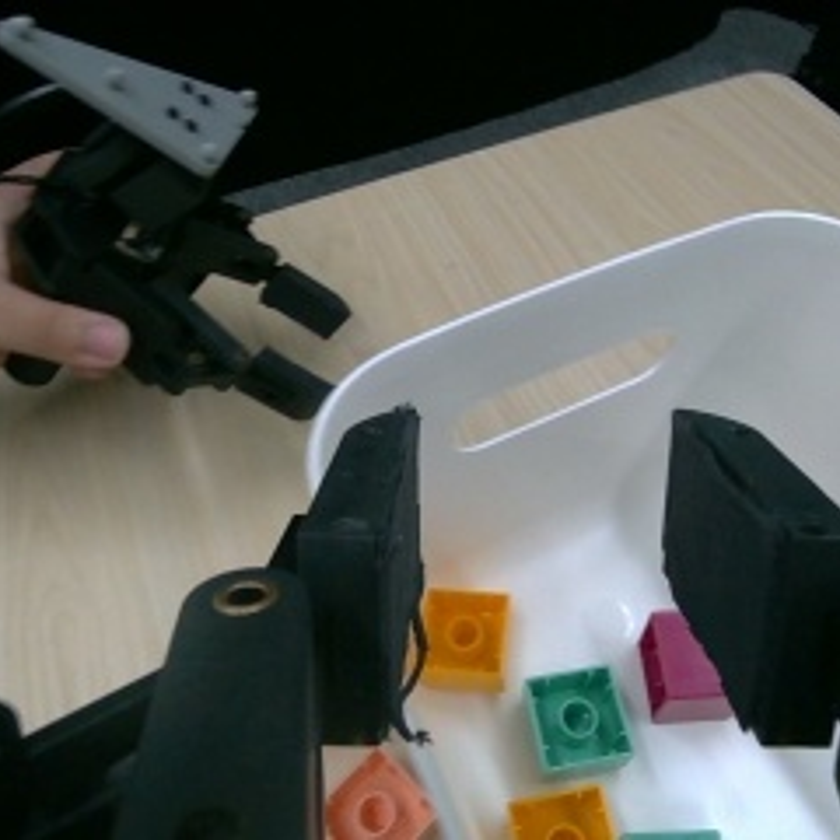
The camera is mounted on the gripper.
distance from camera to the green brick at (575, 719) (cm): 27.0
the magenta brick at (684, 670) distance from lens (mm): 265
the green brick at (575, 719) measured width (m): 0.033
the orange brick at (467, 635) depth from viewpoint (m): 0.284
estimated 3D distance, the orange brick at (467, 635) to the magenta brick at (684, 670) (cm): 7.9
